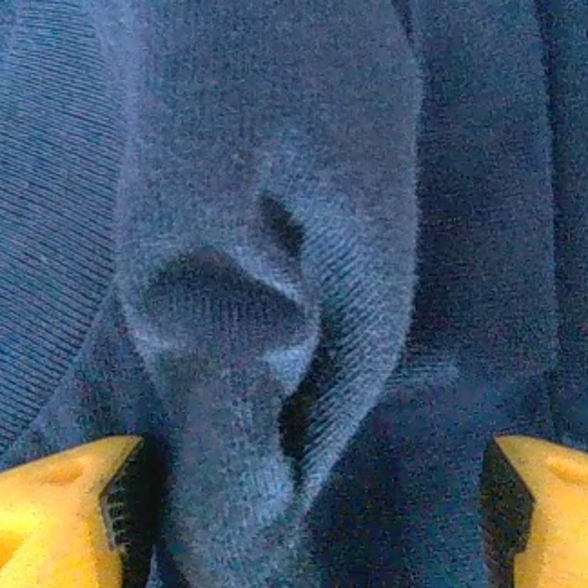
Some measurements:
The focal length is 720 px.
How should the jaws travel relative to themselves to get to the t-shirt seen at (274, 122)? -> 0.005 m left, 0.047 m up, 0.005 m forward
